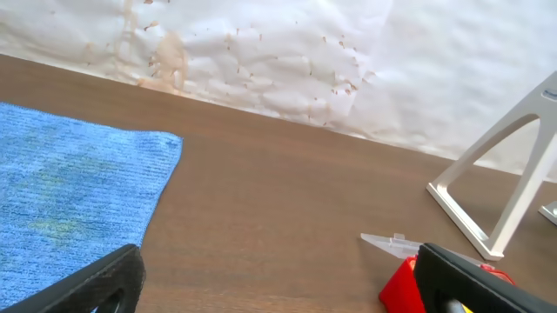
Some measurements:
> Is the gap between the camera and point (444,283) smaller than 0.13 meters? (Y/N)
Y
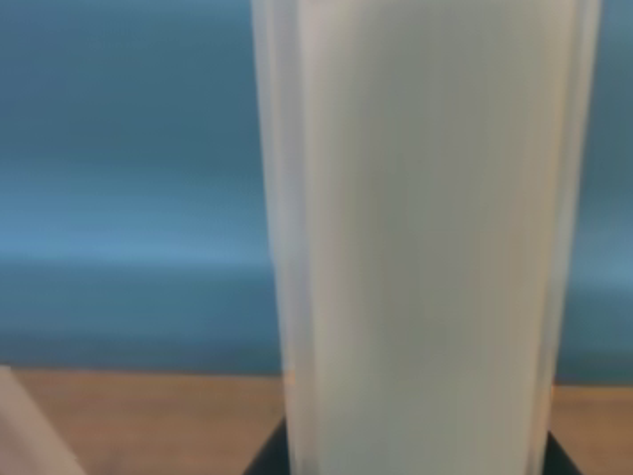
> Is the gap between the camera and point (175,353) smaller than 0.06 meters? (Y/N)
N
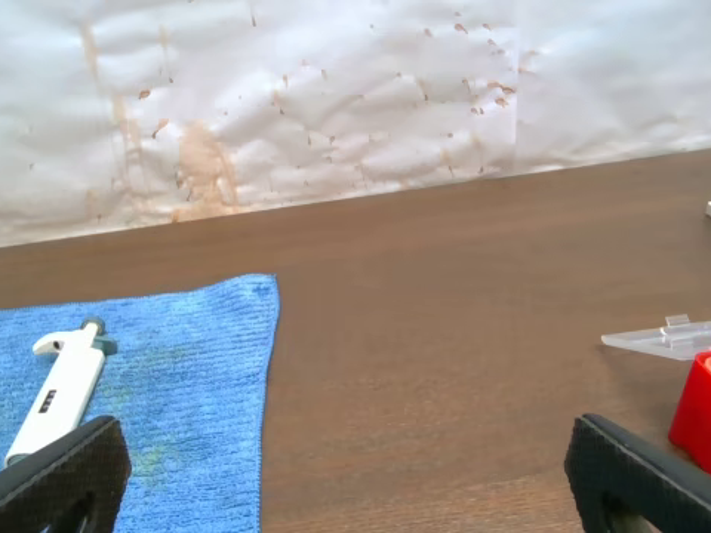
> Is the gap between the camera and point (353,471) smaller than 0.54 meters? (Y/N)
Y
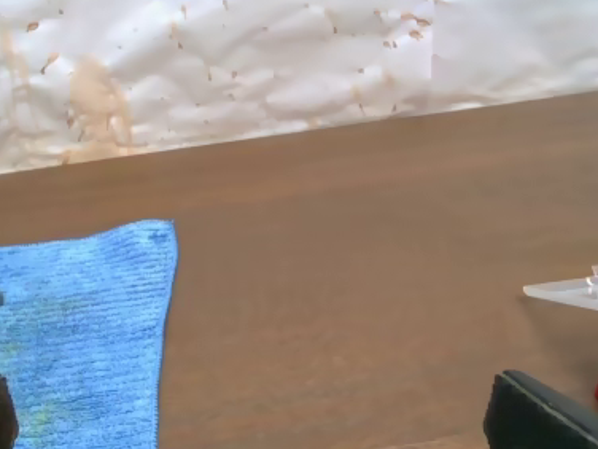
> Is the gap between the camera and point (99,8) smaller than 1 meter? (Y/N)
Y
